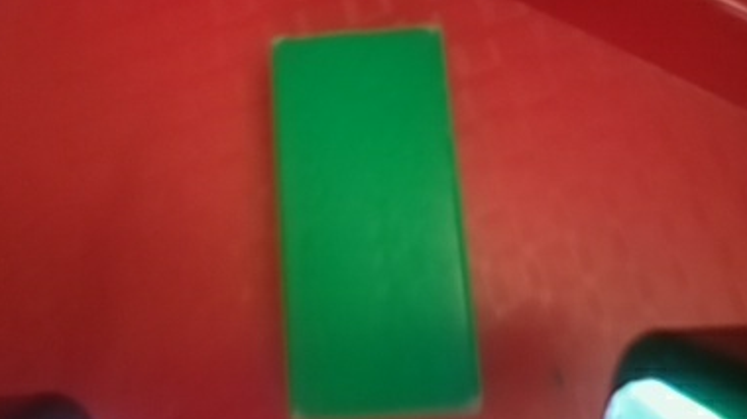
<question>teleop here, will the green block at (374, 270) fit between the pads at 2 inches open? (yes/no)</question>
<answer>yes</answer>
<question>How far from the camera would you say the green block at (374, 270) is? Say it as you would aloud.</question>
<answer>four inches</answer>
